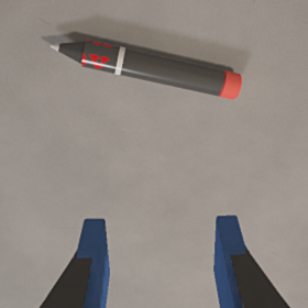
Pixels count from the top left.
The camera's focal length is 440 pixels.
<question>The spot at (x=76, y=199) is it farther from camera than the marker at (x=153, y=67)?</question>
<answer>yep</answer>
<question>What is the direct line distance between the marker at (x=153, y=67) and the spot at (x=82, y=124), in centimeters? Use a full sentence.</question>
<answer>Measured point to point, the marker at (x=153, y=67) and the spot at (x=82, y=124) are 5.8 centimeters apart.</answer>
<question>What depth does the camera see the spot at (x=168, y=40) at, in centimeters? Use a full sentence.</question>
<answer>The camera is separated from the spot at (x=168, y=40) by 22.8 centimeters.</answer>
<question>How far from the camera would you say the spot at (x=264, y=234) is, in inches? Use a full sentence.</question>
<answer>Relative to the camera, the spot at (x=264, y=234) sits at a depth of 11.6 inches.</answer>
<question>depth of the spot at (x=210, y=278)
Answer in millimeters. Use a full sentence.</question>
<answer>From the lens, the spot at (x=210, y=278) is about 314 millimeters away.</answer>
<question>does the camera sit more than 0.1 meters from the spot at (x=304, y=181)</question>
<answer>yep</answer>
